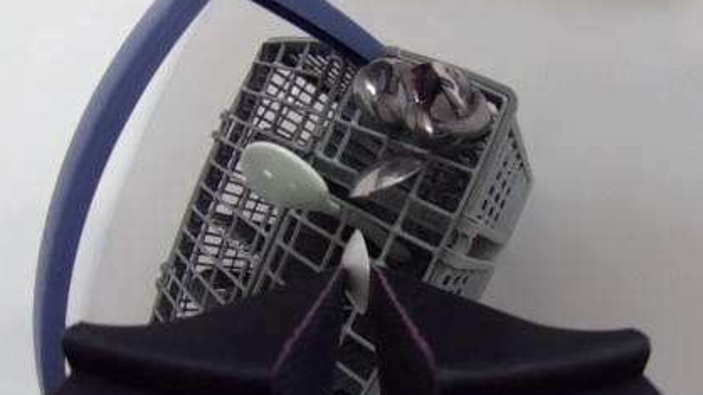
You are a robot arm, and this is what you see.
(1) Along the viewing direction, how far away is the basket near (481, 190)?
[A] 231 millimetres
[B] 133 millimetres
[C] 398 millimetres
[D] 689 millimetres
Solution: [B] 133 millimetres
(2) how far is the blue handle near (105, 142) from the point at (157, 244) in real life
[A] 661 millimetres
[B] 390 millimetres
[C] 230 millimetres
[D] 136 millimetres
Solution: [B] 390 millimetres
(3) What is the direct line distance between the basket near (481, 190) and the white spoon near (286, 173)?
[A] 33 millimetres
[B] 70 millimetres
[C] 102 millimetres
[D] 48 millimetres
Solution: [B] 70 millimetres
(4) What's the camera depth reading for the blue handle near (105, 142)?
[A] 90 millimetres
[B] 166 millimetres
Solution: [A] 90 millimetres
(5) 190 millimetres: is the white spoon near (286, 173) farther than that from the camera?
[A] Yes
[B] No
Solution: [B] No
